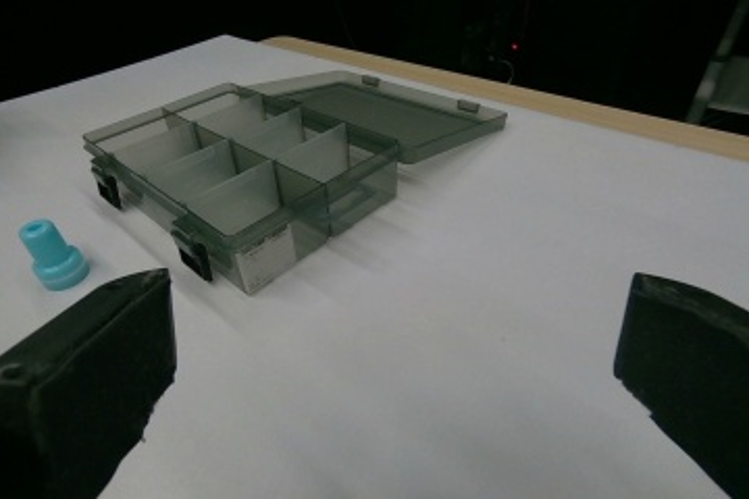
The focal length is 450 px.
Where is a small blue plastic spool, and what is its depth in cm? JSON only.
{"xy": [59, 265], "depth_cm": 25.8}
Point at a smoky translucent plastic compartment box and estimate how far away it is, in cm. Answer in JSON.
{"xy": [256, 167], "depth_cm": 27.3}
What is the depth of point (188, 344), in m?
0.224
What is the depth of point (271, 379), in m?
0.204
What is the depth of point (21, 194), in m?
0.357
